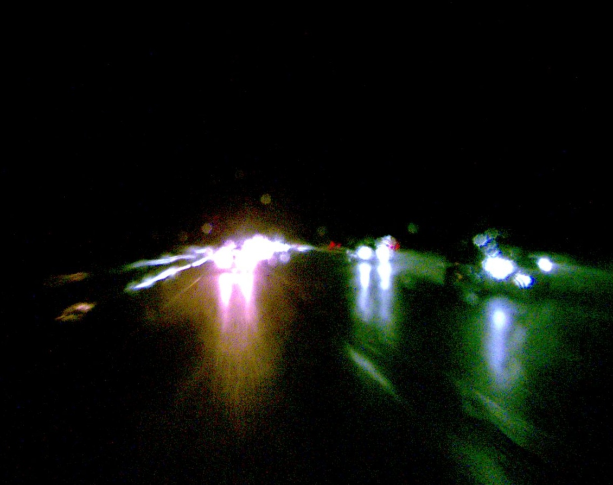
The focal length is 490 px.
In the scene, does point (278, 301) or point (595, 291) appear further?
point (595, 291)

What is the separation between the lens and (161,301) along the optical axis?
14.4m

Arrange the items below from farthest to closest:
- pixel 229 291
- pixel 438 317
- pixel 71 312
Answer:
pixel 229 291
pixel 71 312
pixel 438 317

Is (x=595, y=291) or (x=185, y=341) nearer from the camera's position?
(x=185, y=341)

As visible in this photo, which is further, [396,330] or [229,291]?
[229,291]

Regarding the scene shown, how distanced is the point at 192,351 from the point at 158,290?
36.1 ft

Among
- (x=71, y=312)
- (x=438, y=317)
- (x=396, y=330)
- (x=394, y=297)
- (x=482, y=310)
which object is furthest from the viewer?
(x=394, y=297)

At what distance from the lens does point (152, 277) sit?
81.3 feet

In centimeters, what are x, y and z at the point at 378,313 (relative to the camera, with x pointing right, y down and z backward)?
(159, 160, -1146)

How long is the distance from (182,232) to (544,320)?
64.4 meters

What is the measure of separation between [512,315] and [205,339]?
21.3ft

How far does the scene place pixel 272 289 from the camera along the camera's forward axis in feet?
57.1

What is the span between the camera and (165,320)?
10.8 m

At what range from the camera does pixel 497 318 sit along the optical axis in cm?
1056

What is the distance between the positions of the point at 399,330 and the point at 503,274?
7.92 meters

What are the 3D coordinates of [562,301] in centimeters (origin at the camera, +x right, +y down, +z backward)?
(625, 145, -1321)

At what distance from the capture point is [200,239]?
7448cm

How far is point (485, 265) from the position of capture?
16.2 m

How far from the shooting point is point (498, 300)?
44.5ft

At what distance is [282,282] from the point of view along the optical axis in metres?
21.1

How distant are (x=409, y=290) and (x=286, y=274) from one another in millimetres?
10631

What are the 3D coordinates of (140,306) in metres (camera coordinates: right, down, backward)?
(-4.70, 1.81, -13.54)

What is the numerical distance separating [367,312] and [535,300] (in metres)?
4.78
